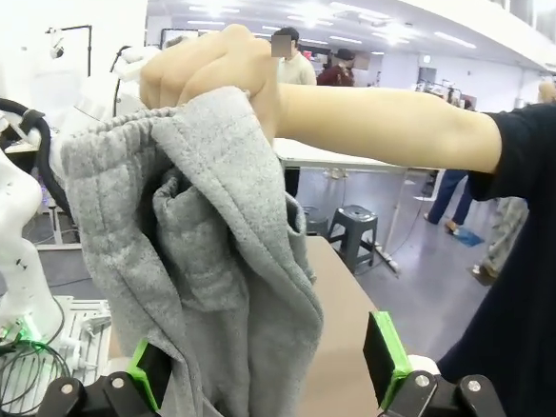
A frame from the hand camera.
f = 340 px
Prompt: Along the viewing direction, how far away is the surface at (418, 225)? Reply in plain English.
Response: From the viewpoint of this photo, the surface at (418, 225) is 3.32 metres away.

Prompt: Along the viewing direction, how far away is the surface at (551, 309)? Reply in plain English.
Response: From the viewpoint of this photo, the surface at (551, 309) is 0.38 metres away.

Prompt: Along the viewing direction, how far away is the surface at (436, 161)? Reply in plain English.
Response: From the viewpoint of this photo, the surface at (436, 161) is 0.36 metres away.

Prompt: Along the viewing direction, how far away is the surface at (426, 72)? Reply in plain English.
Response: From the viewpoint of this photo, the surface at (426, 72) is 6.14 metres away.

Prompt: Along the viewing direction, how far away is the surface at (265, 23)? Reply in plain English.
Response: From the viewpoint of this photo, the surface at (265, 23) is 5.56 metres away.

